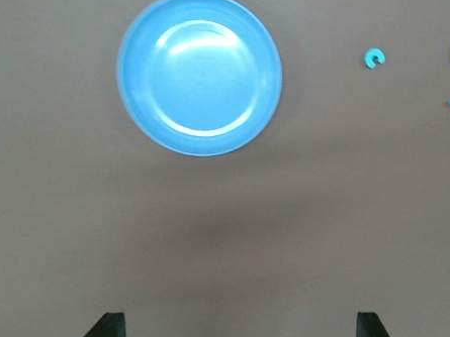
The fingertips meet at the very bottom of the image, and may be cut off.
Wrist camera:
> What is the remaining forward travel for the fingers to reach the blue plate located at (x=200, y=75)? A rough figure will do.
Around 35 cm.
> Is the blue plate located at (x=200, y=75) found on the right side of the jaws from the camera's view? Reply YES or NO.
NO.
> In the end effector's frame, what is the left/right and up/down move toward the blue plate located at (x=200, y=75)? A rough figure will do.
Left: 7 cm / up: 16 cm.
